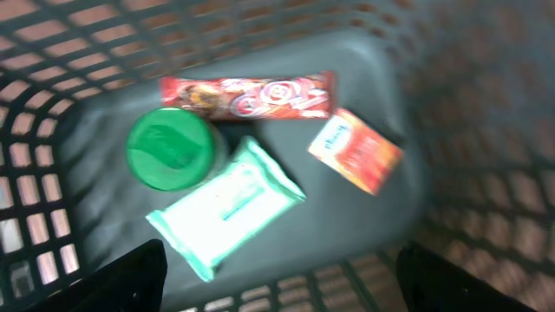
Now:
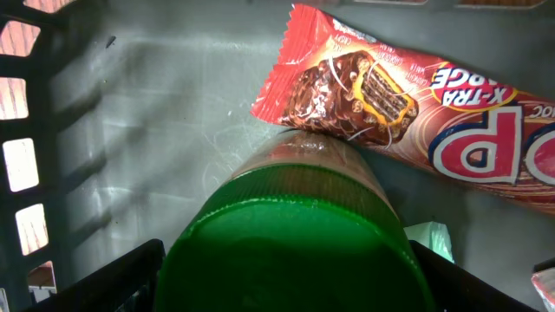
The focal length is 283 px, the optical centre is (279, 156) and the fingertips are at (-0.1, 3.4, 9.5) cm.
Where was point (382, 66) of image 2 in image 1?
[202, 87]
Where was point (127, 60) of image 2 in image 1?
[97, 126]
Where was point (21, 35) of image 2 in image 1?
[47, 127]
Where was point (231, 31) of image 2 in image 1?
[140, 97]
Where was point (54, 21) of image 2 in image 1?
[60, 117]
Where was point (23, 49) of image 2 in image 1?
[49, 132]
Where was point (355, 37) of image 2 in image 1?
[188, 81]
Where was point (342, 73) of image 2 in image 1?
[187, 94]
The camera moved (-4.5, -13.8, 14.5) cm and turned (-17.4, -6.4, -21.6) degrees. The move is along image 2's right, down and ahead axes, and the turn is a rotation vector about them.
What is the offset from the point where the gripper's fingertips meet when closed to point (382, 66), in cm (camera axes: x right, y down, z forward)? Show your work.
Match in image 1: (202, 87)
Lens distortion: small
With the camera's turn undone = (202, 87) rotated by (17.4, 6.4, 21.6) degrees = (278, -32)
Parallax in x = 278 - 382 = -104 px
Pixels from centre = 278 - 279 = -1 px
Depth = (focal length * move right - pixels from centre * move ahead) / parallax = (283 * (-4.5) - (-1) * 14.5) / (-104) = (-1273.5 - (-14.5)) / (-104) = -1259 / (-104) = 12.1 cm
Right of the camera = (x - centre x) * depth / focal length = (382 - 279) * 12.1 / 283 = 4.4 cm
Down from the camera = (y - centre y) * depth / focal length = (66 - 156) * 12.1 / 283 = -3.8 cm
From the fingertips = (right, down, depth) - fingertips = (4.4, -3.8, 12.1) - (-0.1, 3.4, 9.5) = (4.5, -7.2, 2.6) cm
If I closed now, would that point be between the fingertips? no
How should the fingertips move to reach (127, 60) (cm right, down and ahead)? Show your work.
Match in image 1: (97, 126)
Lens distortion: small
With the camera's turn undone = (97, 126) rotated by (17.4, 6.4, 21.6) degrees = (161, -25)
Parallax in y = -25 - 60 = -85 px
Pixels from centre = -25 - 156 = -181 px
Depth = (focal length * move down - pixels from centre * move ahead) / parallax = (283 * (-13.8) - (-181) * 14.5) / (-85) = (-3905.4 - (-2624.5)) / (-85) = -1280.9 / (-85) = 15.1 cm
Right of the camera = (x - centre x) * depth / focal length = (127 - 279) * 15.1 / 283 = -8.1 cm
Down from the camera = (y - centre y) * depth / focal length = (60 - 156) * 15.1 / 283 = -5.1 cm
From the fingertips = (right, down, depth) - fingertips = (-8.1, -5.1, 15.1) - (-0.1, 3.4, 9.5) = (-8.0, -8.5, 5.6) cm
If I closed now, would that point be between the fingertips? no
